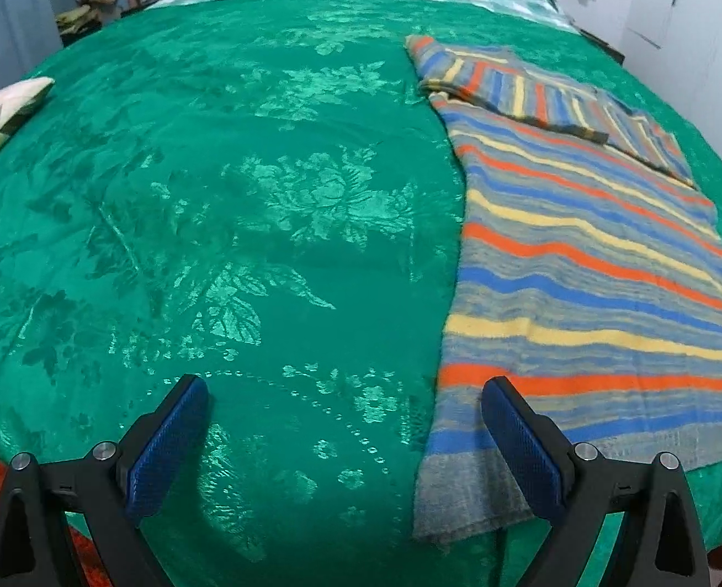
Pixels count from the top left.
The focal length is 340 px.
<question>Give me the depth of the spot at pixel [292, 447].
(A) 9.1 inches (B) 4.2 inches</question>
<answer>B</answer>
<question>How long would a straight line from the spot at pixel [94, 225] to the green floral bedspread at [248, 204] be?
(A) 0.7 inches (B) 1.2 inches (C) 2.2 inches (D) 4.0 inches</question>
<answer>D</answer>
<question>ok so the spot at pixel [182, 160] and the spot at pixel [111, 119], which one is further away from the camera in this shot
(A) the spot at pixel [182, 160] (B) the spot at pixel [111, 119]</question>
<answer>B</answer>
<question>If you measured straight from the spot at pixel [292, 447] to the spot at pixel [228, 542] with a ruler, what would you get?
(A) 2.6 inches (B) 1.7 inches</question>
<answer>B</answer>
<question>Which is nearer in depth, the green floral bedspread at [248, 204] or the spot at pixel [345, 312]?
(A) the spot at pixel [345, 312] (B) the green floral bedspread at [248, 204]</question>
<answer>A</answer>
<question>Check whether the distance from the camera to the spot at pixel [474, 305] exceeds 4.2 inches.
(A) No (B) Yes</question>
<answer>B</answer>
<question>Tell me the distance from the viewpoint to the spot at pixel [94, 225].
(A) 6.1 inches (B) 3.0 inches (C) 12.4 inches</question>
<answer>A</answer>
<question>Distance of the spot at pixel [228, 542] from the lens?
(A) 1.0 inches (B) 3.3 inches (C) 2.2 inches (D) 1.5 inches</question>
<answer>B</answer>
